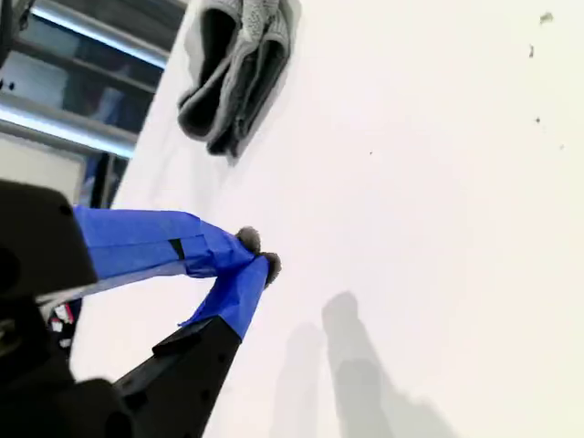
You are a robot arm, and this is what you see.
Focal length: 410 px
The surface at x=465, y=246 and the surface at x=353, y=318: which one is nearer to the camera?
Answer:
The surface at x=465, y=246
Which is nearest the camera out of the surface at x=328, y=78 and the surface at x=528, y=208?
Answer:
The surface at x=528, y=208
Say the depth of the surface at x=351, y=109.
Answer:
About 0.159 meters
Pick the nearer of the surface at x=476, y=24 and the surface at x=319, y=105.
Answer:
The surface at x=476, y=24
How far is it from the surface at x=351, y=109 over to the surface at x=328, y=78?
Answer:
About 0.029 meters
